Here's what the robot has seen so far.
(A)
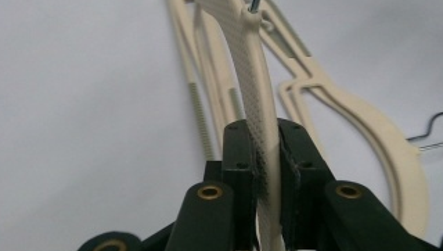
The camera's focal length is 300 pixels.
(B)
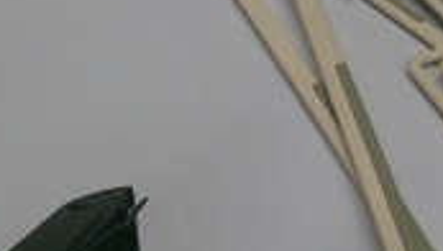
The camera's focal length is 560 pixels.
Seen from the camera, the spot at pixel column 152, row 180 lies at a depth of 8.9 inches.
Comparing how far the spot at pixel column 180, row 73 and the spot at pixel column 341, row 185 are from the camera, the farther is the spot at pixel column 180, row 73.
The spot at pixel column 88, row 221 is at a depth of 3.4 inches.
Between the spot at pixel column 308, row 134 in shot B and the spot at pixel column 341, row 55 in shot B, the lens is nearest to the spot at pixel column 308, row 134 in shot B.
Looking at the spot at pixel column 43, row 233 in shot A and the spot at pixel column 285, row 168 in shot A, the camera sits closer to the spot at pixel column 285, row 168 in shot A.
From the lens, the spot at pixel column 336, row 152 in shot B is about 9.0 inches away.
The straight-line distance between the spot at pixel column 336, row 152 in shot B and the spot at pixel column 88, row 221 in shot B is 6.2 inches.
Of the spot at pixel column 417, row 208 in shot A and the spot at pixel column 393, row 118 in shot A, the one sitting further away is the spot at pixel column 393, row 118 in shot A.
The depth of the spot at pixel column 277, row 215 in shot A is 3.5 inches.
